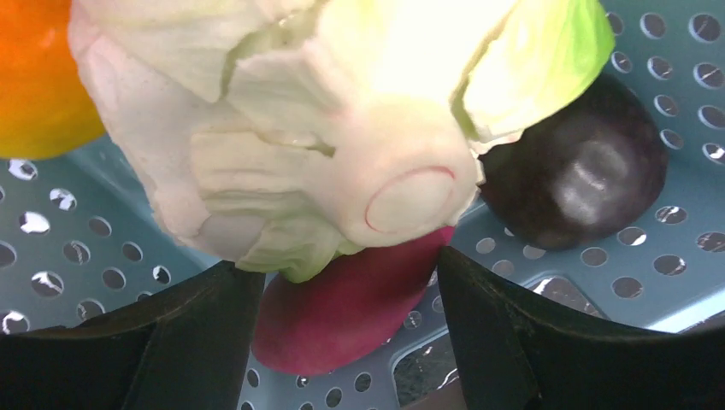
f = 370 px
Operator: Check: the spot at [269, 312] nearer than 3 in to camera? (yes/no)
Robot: No
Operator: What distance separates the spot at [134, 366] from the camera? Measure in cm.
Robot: About 6.2 cm from the camera.
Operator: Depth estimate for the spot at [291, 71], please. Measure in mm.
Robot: I'd say 65 mm.
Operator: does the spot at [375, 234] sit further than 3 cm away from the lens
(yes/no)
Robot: Yes
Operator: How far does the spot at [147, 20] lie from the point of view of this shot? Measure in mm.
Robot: Approximately 61 mm.
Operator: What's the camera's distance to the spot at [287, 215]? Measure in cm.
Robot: I'd estimate 8.8 cm.
